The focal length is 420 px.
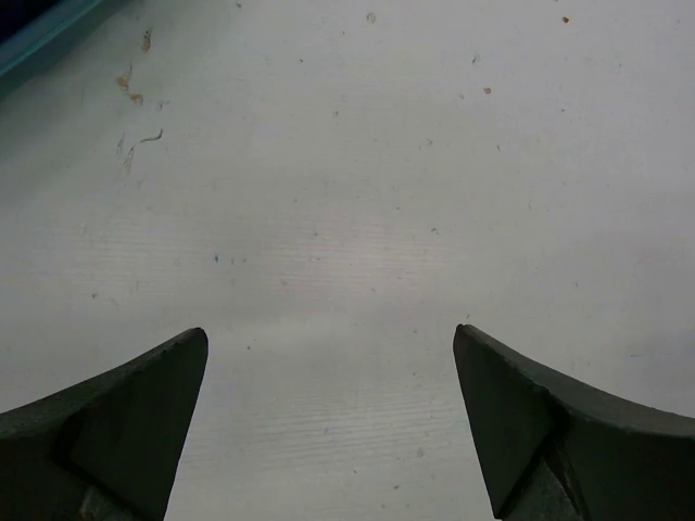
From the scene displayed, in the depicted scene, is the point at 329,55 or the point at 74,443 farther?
the point at 329,55

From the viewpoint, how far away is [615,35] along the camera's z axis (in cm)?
37.5

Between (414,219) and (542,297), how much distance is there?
0.404ft

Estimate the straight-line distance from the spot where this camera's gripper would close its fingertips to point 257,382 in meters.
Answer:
0.156

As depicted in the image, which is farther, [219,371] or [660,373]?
[660,373]

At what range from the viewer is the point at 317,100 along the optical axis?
307 millimetres

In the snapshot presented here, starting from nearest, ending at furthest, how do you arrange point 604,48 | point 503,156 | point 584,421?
point 584,421 → point 503,156 → point 604,48

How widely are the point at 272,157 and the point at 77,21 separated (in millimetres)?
144

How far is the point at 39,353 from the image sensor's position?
10.03 inches

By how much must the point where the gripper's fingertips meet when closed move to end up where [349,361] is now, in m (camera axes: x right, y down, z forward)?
(0.004, 0.044, 0.150)

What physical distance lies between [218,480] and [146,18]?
31.2cm

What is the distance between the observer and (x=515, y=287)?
0.332m

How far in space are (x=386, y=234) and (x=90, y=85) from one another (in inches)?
8.69

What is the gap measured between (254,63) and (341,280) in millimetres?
166

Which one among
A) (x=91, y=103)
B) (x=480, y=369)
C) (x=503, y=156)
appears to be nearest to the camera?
(x=480, y=369)

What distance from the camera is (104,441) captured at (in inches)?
3.37

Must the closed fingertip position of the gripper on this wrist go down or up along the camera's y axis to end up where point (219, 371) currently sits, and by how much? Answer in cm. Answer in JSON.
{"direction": "down", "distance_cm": 4.7}

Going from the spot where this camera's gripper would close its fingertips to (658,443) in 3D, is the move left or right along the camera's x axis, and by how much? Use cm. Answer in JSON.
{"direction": "right", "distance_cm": 4.7}

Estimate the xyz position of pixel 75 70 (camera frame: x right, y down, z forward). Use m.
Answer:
(-0.181, -0.126, 0.272)

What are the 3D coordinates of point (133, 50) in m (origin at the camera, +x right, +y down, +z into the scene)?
(-0.149, -0.143, 0.281)

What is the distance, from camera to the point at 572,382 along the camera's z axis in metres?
0.095

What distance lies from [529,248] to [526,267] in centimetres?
1.6

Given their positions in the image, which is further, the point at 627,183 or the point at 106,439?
the point at 627,183

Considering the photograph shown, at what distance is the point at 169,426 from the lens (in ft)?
0.383

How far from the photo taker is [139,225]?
273 millimetres

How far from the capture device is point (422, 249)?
31.7 cm

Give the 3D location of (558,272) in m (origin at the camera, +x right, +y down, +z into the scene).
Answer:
(0.166, 0.007, 0.342)
